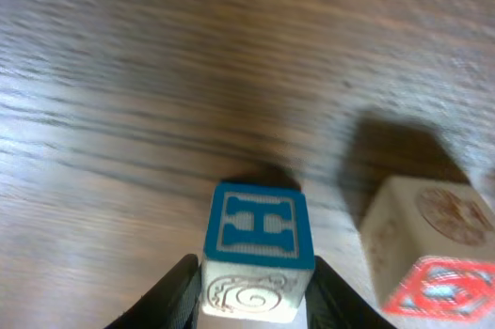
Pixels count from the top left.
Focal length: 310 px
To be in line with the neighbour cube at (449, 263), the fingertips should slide 0.050 m to the right.
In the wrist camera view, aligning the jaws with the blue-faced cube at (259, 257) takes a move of 0.002 m to the right and 0.013 m up.
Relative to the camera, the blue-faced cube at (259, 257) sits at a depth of 0.082 m.
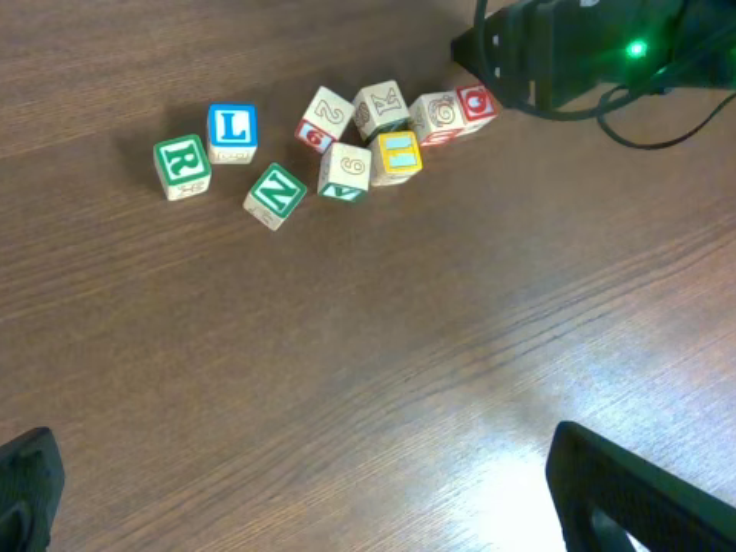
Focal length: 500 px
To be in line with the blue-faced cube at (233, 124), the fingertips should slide 0.049 m to the left.
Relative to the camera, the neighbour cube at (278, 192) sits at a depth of 0.334 m.
